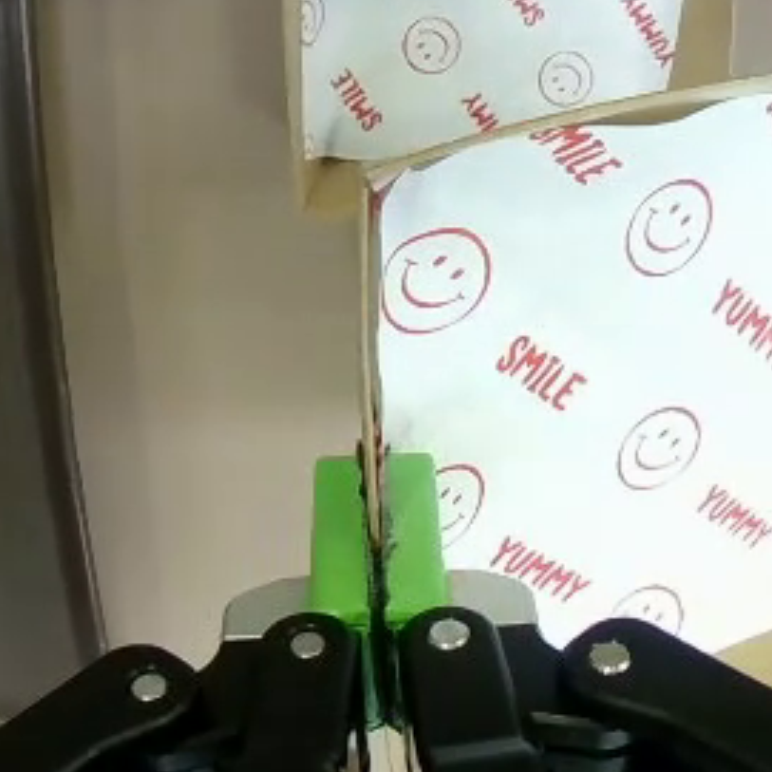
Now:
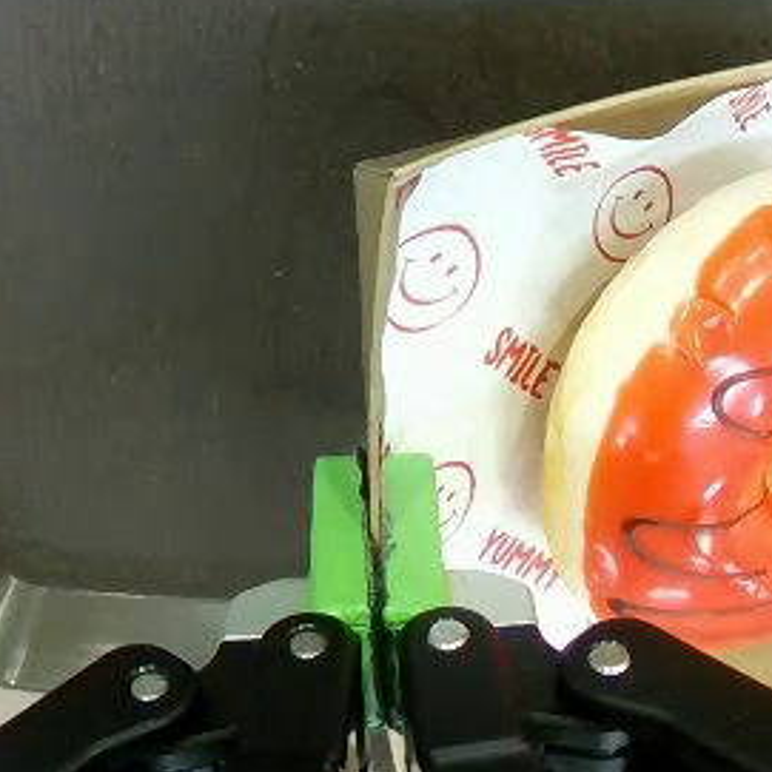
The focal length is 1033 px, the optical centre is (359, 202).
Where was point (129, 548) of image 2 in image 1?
out of view
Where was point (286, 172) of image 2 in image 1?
out of view
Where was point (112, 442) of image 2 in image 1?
out of view
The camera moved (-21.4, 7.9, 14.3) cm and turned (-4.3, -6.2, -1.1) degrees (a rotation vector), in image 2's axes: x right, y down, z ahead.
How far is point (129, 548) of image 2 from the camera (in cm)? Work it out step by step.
Same point in image 1: out of view, so can't triangulate
Depth ≈ 26.0 cm
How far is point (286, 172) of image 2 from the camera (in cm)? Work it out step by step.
Same point in image 1: out of view, so can't triangulate
Depth ≈ 22.3 cm
